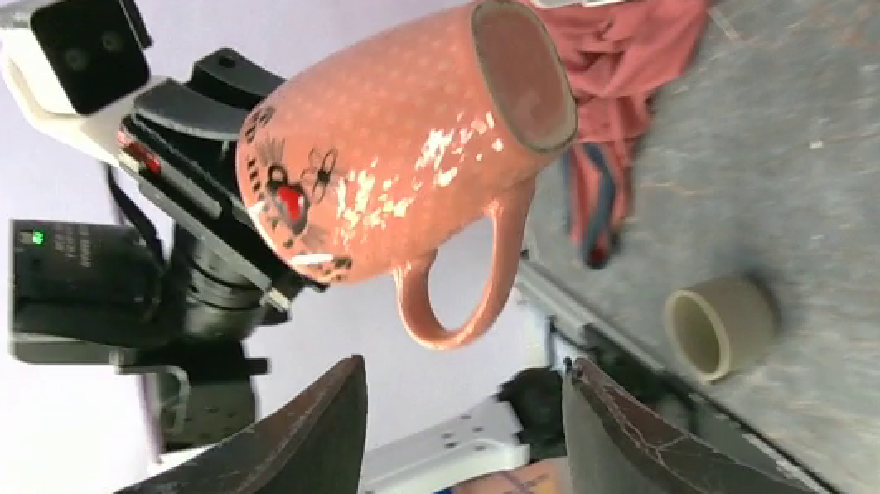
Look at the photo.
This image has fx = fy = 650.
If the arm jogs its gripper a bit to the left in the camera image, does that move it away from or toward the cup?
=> away from
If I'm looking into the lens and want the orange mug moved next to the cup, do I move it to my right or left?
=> left
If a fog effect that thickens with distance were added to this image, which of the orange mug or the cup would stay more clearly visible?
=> the orange mug
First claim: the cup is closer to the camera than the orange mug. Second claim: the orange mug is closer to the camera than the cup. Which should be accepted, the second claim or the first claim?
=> the second claim
